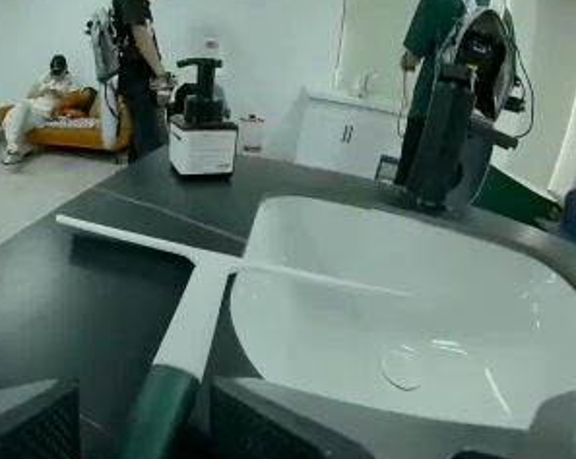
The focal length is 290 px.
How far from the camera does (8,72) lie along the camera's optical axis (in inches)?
101.03

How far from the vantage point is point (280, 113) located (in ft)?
9.933

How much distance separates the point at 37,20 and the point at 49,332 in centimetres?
451.3

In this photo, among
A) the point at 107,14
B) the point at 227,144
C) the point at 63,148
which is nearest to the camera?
the point at 227,144

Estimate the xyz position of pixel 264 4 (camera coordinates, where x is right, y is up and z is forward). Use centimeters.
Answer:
(-4.6, 217.5, 256.3)

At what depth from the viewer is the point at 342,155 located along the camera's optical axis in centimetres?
264.9

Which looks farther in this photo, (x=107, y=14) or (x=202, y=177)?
(x=107, y=14)

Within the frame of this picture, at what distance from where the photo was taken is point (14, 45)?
2412 mm

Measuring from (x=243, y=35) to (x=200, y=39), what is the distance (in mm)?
440

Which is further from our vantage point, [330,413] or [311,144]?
[311,144]

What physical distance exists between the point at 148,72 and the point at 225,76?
152.7 cm

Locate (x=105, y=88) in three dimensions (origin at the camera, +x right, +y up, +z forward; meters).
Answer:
(-1.046, 0.919, 1.468)

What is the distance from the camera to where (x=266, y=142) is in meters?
3.153

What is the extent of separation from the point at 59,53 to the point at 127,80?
2.485 meters

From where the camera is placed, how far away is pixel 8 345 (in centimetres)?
11.3

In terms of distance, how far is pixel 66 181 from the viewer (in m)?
2.055

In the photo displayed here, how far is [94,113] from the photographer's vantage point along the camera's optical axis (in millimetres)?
2757

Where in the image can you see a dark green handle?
(142, 448)
